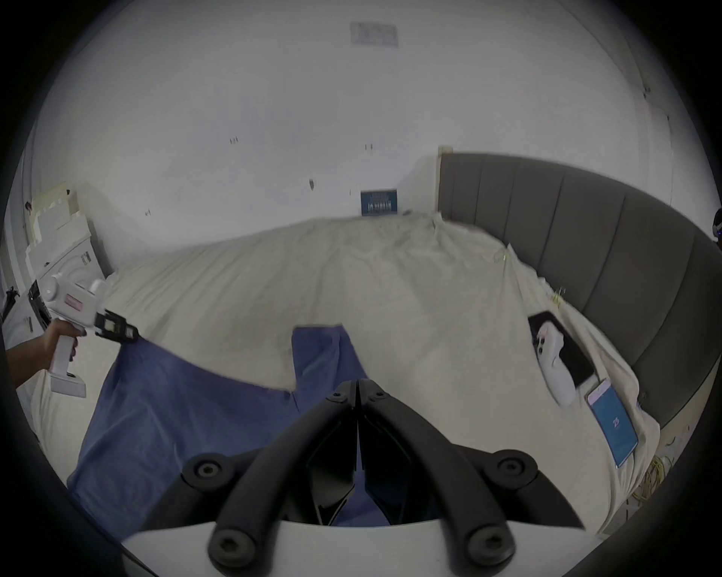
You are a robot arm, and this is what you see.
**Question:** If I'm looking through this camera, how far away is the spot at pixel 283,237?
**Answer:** about 76.6cm

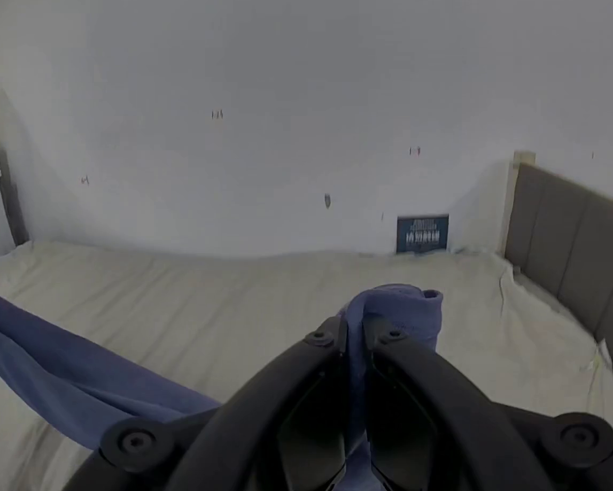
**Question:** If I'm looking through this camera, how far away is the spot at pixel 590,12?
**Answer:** about 49.7cm

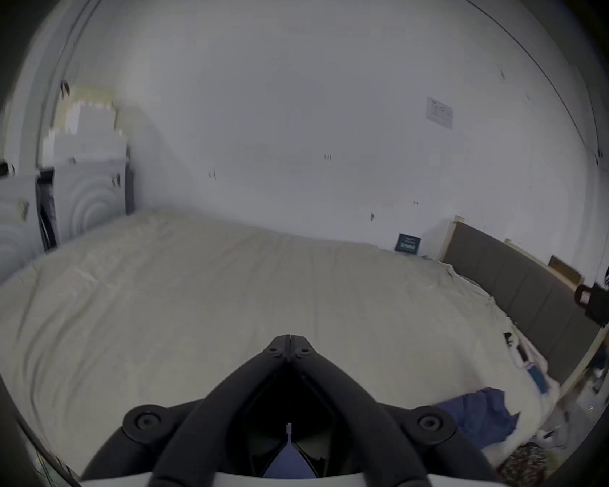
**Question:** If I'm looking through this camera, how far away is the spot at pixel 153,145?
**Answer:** about 98.4cm

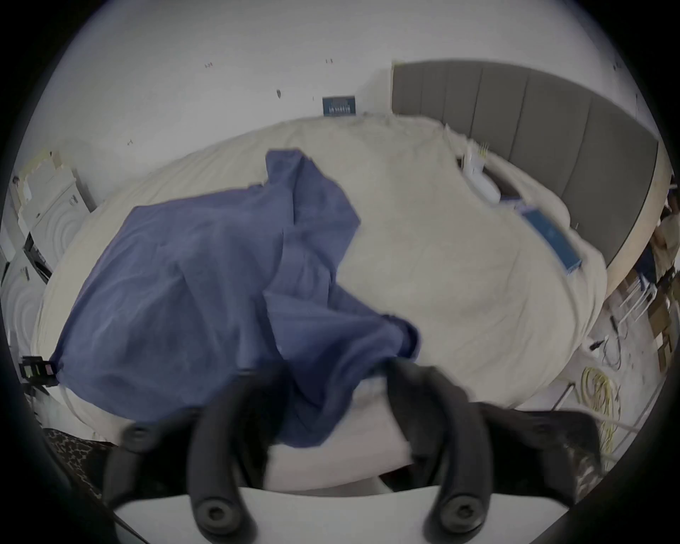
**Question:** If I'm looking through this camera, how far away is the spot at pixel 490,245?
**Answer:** about 23.5cm

